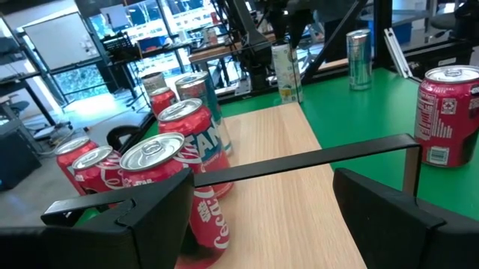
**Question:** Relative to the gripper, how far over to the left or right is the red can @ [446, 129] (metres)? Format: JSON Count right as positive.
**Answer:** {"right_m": 0.244}

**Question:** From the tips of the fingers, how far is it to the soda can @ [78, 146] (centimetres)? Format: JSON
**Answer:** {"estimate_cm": 39.7}

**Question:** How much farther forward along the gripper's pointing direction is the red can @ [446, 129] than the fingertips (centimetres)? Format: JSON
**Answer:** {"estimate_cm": 18.7}

